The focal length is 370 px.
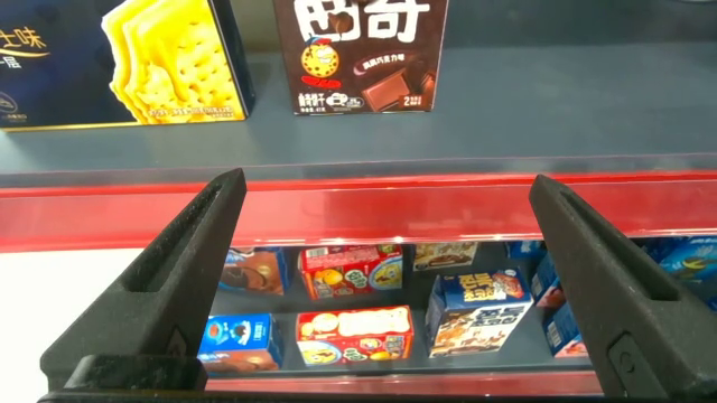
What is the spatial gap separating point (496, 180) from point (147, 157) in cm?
20.7

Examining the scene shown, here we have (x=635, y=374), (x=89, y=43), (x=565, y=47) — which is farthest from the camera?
(x=565, y=47)

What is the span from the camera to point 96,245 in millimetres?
209

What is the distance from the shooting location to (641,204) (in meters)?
0.207

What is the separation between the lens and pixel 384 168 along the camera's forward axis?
0.686ft

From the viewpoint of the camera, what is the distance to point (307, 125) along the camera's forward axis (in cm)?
23.0

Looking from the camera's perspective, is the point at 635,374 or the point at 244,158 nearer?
the point at 635,374

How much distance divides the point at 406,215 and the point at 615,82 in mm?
189

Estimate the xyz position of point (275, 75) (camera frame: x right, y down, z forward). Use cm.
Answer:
(-6.0, -9.5, 26.5)

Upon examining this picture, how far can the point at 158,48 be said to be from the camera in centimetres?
20.0

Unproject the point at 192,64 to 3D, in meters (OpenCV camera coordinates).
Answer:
(-0.094, -0.081, 0.207)

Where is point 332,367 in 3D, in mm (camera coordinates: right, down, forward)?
(-37, 233, 525)

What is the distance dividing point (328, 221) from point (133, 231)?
11.2 cm

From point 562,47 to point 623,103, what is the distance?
0.078 m

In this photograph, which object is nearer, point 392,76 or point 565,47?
point 392,76

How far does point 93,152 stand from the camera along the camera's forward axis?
0.224 m

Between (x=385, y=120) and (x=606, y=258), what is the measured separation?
0.535 feet

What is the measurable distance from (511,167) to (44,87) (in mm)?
284

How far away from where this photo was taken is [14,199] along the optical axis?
21.2 centimetres

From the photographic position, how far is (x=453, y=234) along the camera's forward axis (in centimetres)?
20.7

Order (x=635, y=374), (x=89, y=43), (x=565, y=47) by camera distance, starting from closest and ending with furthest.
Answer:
(x=635, y=374) → (x=89, y=43) → (x=565, y=47)

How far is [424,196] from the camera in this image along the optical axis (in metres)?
0.207

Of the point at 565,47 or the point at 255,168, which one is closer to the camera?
the point at 255,168
